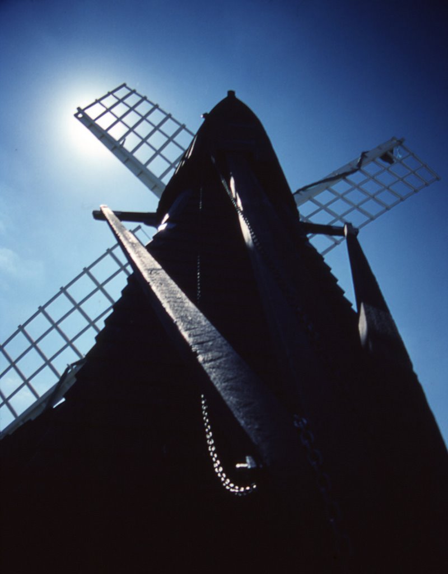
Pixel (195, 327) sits 4.61 metres from the camera.
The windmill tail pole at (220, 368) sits 4.07 metres from the camera.
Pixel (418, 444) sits 3.86 metres from the camera.
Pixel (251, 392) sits 3.88 metres from the camera.
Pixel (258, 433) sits 3.59 metres from the camera.
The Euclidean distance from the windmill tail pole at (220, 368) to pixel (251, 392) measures 0.40 metres.
